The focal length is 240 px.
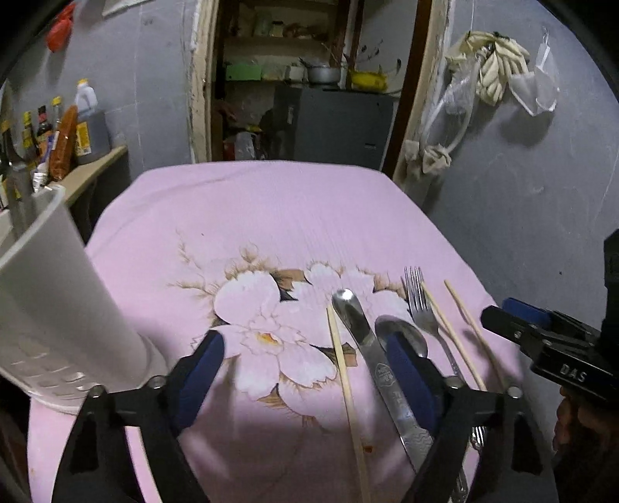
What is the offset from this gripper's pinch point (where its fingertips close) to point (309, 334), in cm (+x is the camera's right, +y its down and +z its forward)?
(0.3, 1.1, 3.2)

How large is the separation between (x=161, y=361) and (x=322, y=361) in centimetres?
10.8

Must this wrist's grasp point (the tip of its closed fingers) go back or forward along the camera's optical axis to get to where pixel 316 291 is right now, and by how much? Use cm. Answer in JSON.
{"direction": "forward", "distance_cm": 6.1}

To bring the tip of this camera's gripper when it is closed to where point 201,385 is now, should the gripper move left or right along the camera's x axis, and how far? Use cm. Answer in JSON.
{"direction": "left", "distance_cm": 4.2}

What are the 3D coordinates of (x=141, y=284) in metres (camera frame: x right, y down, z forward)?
(-0.141, 0.013, 0.169)

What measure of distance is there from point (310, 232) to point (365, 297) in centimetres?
9.2

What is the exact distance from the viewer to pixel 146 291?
16.6cm

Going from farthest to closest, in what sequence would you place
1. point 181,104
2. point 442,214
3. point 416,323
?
point 442,214 → point 181,104 → point 416,323

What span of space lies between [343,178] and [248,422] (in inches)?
14.07

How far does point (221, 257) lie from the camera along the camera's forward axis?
0.667 ft

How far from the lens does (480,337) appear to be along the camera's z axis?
6.67 inches

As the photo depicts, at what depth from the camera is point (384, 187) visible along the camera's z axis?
371mm

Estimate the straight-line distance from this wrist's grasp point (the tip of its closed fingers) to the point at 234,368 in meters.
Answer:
0.054

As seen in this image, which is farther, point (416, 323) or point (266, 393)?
point (416, 323)

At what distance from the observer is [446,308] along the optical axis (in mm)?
197

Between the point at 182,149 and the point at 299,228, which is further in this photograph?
the point at 182,149

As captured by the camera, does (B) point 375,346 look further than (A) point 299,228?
No

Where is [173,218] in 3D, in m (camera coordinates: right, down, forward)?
(-0.145, -0.056, 0.228)

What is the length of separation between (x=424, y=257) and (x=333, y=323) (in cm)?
15.1

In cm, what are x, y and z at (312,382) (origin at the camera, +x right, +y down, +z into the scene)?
(0.4, 7.0, 13.6)

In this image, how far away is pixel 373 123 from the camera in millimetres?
963

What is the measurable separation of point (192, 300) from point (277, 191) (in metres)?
0.187

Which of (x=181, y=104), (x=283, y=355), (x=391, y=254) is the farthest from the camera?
(x=181, y=104)

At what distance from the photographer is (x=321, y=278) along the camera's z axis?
20.3 centimetres

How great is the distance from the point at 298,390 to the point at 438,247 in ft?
0.808

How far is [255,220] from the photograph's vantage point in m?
0.247

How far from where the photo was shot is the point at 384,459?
0.101 m
